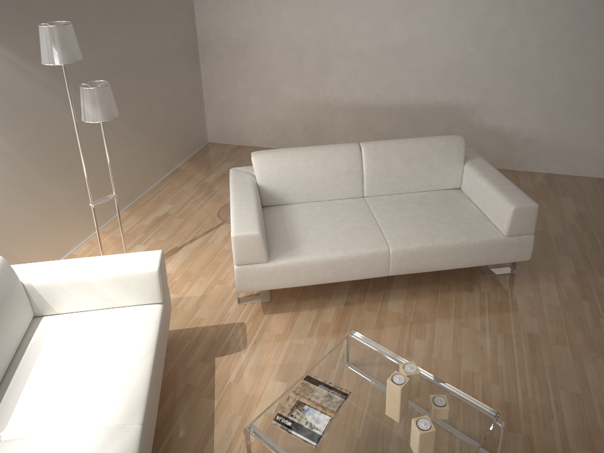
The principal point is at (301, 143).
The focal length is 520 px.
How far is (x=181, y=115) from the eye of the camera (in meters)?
5.00

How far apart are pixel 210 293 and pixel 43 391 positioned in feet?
4.12

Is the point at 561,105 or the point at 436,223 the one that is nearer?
the point at 436,223

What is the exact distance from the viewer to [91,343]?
2284mm

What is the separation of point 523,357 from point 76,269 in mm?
2289

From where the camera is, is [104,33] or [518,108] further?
[518,108]

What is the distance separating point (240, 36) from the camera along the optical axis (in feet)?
16.5

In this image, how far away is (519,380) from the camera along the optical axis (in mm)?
2523

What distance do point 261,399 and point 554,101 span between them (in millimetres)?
3437

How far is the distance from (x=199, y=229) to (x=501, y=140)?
9.09 ft

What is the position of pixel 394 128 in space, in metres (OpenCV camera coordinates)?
(0.88, -0.15, 4.92)

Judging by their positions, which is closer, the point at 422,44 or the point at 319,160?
the point at 319,160

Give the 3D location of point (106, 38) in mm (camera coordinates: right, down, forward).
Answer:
(-1459, -785, 3854)

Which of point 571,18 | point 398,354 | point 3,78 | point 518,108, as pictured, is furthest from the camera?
point 518,108

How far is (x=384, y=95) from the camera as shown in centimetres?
483

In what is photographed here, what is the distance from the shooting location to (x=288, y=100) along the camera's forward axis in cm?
514

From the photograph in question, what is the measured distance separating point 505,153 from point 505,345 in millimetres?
2325

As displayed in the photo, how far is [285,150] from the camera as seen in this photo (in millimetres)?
3404

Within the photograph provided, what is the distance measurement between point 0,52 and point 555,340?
348cm

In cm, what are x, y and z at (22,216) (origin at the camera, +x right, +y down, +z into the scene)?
(-175, 45, 323)

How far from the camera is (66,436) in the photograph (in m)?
1.86

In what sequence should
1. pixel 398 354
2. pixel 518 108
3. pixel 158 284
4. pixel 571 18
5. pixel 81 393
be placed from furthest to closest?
pixel 518 108, pixel 571 18, pixel 398 354, pixel 158 284, pixel 81 393

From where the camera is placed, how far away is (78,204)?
3714 millimetres
